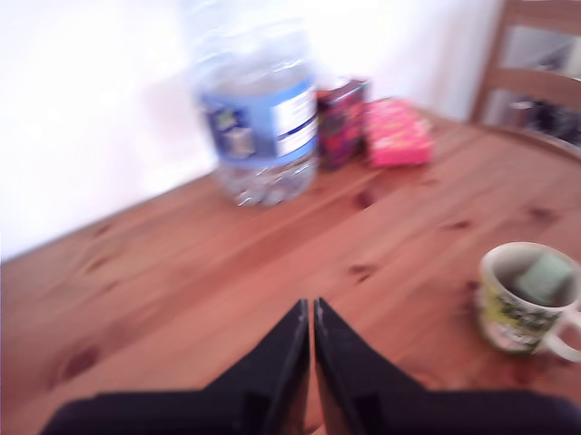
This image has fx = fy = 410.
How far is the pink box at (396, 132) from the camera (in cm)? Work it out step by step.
Real size ≈ 9.9 cm
Endpoints: (366, 134), (427, 130)
Size in pixels = √((427 - 366)² + (134 - 130)²) = 61 px
Distance = focal length · real size / size in pixels = 410 · 9.9 / 61 = 66.5 cm
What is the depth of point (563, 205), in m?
0.561
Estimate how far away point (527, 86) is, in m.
0.846
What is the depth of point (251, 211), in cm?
59.0
